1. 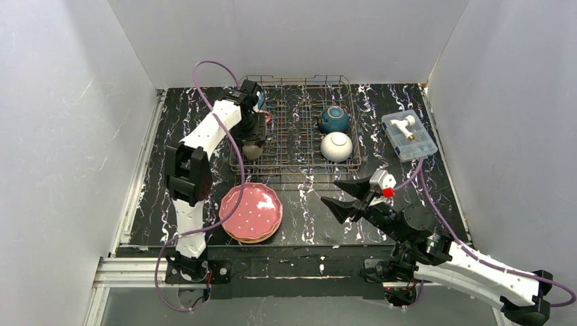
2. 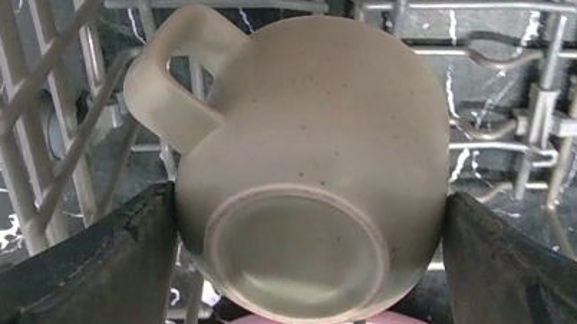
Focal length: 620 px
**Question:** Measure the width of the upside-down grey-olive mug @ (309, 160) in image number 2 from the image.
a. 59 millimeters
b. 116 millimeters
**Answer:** a.

